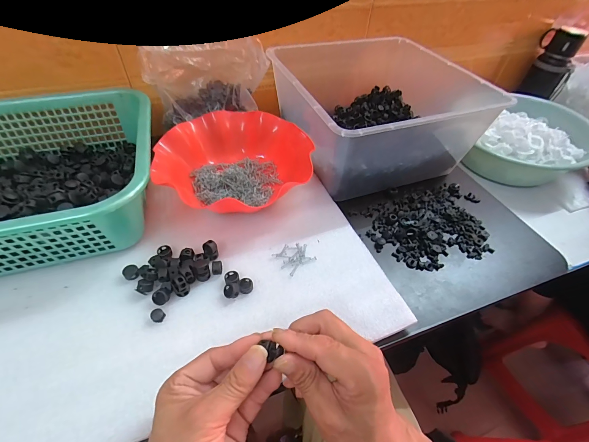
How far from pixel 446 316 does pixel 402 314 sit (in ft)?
0.22

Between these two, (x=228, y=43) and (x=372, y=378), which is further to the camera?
(x=228, y=43)

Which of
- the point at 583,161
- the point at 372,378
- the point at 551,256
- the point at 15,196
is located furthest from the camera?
the point at 583,161

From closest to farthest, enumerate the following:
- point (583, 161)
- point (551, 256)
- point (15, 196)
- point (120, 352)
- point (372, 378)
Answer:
point (372, 378) → point (120, 352) → point (15, 196) → point (551, 256) → point (583, 161)

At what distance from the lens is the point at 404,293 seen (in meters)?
0.37

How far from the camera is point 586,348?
71.3 centimetres

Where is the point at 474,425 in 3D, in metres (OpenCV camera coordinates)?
(0.544, 0.615, 0.887)

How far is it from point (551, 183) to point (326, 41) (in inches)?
24.07

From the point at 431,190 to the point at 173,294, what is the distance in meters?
0.42

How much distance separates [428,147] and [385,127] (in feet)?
0.42

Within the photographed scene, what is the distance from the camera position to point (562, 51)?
2.374 ft

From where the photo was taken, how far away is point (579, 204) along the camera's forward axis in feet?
2.11

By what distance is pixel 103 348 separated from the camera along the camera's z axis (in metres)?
0.30

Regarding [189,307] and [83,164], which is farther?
[83,164]

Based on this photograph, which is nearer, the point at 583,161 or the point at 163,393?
the point at 163,393

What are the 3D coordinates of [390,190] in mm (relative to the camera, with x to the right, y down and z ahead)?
(157, -50, 484)

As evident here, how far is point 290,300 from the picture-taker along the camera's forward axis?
343 mm

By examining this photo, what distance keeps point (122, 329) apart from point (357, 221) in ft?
1.08

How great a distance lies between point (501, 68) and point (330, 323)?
3.011 ft

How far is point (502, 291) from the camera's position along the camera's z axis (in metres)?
0.38

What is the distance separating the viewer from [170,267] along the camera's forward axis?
1.138 ft

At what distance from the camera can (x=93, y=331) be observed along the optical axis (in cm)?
31.0

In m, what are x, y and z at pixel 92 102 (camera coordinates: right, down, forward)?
(-0.327, -0.191, 0.475)
